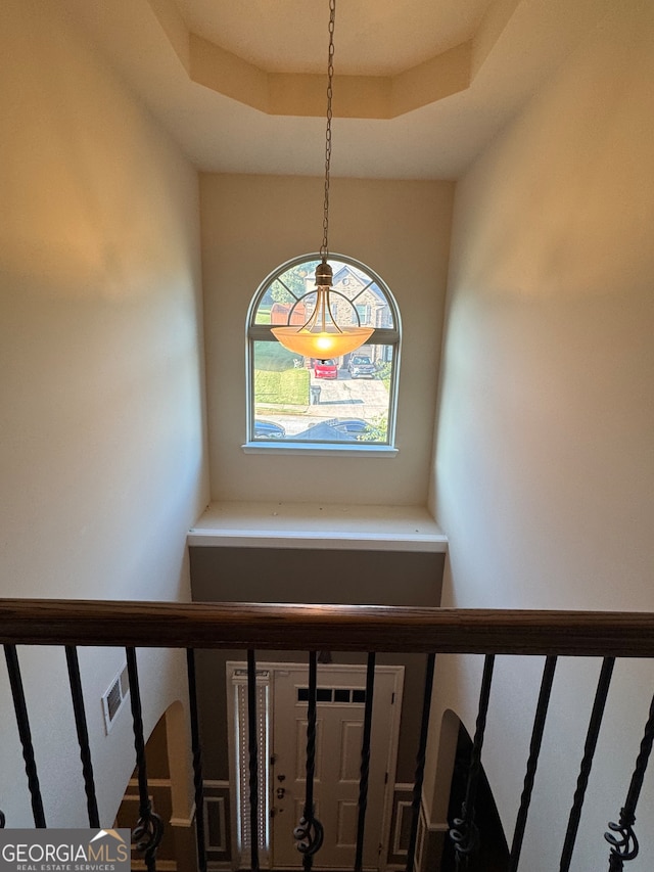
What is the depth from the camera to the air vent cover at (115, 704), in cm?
230.9
